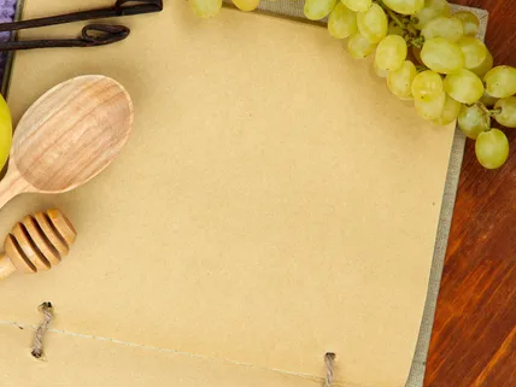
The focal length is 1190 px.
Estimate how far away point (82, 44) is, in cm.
63.1
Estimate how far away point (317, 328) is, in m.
0.65
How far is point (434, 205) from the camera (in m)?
0.65
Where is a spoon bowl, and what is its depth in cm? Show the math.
Location: (71, 133)
Edge pixels: (23, 177), (123, 88)
Size in pixels = sqrt((123 - 23)^2 + (177 - 88)^2) = 134 px
Physical size ≈ 7.0 cm
Depth = focal length * physical size / size in pixels = 1190 * 7.0 / 134 = 62.2 cm
